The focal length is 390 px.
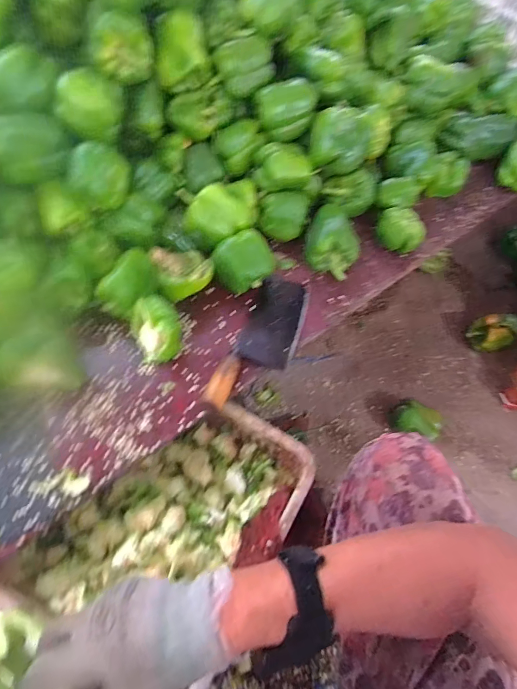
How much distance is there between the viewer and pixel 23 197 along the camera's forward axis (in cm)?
62.4

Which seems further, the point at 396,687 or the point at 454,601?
the point at 396,687

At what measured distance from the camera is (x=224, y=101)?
0.67m

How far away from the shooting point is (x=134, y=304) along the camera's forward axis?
60.1cm

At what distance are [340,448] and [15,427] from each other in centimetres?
60.8

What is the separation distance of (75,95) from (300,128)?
36.2cm

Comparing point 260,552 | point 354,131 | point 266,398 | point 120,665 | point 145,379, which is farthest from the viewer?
point 266,398

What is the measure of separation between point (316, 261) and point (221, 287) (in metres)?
0.17

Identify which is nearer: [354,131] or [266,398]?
[354,131]

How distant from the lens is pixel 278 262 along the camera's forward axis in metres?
0.74

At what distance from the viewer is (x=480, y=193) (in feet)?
3.08

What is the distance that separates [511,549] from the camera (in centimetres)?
28.2

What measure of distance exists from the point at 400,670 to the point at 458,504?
0.15 metres

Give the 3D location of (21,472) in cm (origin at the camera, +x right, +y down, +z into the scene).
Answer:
(-31.1, 16.8, 51.6)

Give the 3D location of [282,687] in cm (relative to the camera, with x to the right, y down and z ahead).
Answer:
(3.8, 55.8, 63.9)

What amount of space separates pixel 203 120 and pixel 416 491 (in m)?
0.66

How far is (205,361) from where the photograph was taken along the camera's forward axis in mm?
611

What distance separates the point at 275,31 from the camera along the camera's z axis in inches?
25.52

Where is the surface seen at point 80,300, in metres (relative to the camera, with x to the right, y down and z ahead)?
(-0.272, -0.068, 0.600)

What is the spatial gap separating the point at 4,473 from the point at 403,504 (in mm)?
493

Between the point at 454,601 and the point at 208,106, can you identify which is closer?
the point at 454,601

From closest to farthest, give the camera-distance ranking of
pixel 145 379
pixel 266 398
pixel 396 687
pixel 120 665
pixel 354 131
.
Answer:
pixel 120 665, pixel 396 687, pixel 145 379, pixel 354 131, pixel 266 398

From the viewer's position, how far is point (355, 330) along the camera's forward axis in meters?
1.01
